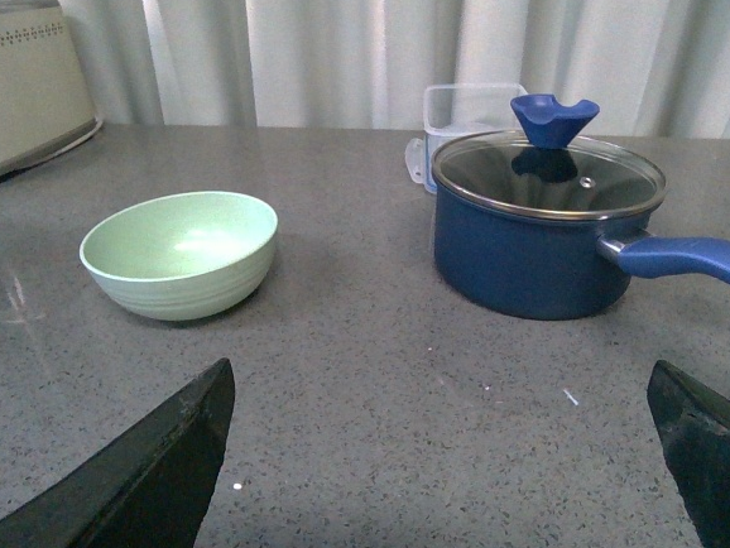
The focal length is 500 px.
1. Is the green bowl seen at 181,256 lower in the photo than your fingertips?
no
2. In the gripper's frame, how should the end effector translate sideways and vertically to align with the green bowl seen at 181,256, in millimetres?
left 185 mm; down 139 mm
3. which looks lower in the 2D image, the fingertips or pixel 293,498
pixel 293,498
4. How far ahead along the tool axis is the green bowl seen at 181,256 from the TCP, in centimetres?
28.9 cm
